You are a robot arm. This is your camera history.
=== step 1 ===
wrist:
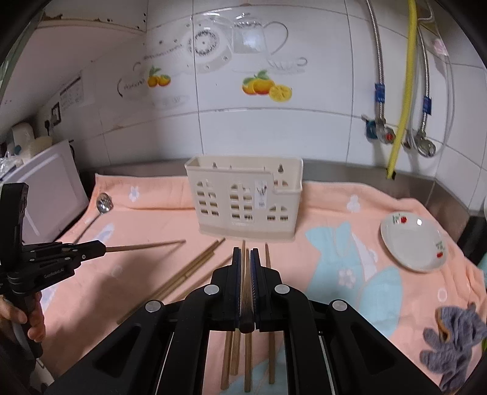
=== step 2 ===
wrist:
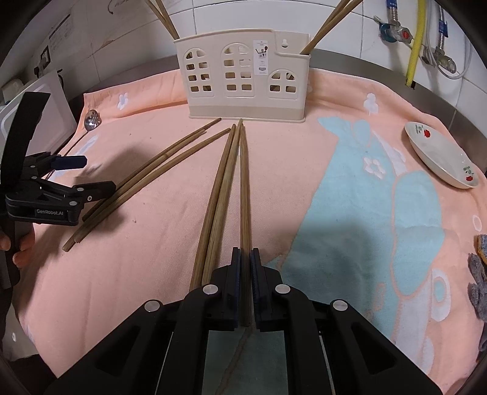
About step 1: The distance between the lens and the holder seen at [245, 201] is 12.0 inches.
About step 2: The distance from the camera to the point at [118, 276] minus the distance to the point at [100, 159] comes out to -4.6 inches.
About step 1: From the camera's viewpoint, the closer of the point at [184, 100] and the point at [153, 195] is the point at [184, 100].
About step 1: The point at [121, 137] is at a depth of 16.4 inches.
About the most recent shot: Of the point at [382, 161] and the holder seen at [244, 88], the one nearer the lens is the point at [382, 161].
